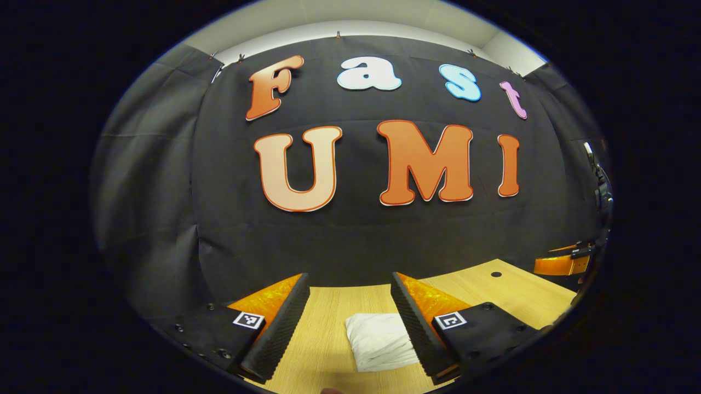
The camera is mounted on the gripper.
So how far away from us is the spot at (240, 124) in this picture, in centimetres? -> 54.7 centimetres.
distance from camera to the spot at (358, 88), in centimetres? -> 50.4 centimetres.
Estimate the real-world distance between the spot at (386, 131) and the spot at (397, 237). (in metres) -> 0.425 metres.
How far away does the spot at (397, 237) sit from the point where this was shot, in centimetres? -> 61.4 centimetres.
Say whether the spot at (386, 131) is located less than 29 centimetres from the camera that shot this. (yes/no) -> No.
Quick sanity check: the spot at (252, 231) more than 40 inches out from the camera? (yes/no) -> No.
